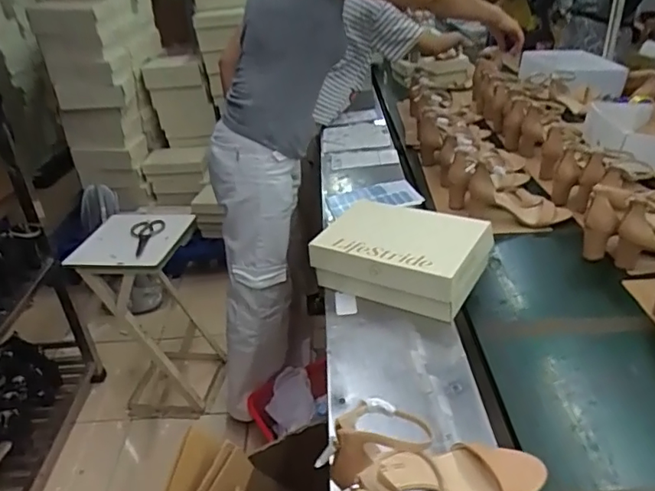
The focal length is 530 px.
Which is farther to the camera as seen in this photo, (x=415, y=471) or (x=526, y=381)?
(x=526, y=381)

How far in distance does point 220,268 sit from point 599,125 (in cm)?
184.4

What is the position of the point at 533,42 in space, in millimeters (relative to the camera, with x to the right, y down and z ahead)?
(971, -956, 2482)

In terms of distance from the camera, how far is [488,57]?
2.332m

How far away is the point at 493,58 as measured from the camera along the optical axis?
91.39 inches

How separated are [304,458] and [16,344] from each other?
1267 millimetres

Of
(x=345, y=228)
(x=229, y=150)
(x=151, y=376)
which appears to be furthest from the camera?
(x=151, y=376)

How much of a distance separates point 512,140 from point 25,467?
1.880m

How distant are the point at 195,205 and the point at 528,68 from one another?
178.1 centimetres

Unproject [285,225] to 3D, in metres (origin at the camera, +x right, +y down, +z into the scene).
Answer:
(-0.114, -0.054, 1.410)

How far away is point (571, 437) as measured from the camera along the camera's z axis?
0.765m

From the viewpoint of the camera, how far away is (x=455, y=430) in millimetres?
749

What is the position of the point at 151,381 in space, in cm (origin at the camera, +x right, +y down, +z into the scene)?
(-64.2, 49.6, 192.8)

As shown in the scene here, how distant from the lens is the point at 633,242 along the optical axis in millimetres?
1101

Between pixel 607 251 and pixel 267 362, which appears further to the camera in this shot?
pixel 267 362

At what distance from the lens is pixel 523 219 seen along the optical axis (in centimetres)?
132.0

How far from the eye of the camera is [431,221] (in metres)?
1.066

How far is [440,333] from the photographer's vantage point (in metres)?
0.952

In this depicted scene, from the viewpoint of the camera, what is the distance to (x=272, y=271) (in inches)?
57.31

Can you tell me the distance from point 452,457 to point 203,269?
7.256 ft

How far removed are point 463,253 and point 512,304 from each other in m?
0.187

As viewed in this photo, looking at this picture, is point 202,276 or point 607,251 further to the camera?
point 202,276

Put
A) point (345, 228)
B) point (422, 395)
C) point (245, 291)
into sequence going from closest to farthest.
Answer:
1. point (422, 395)
2. point (345, 228)
3. point (245, 291)
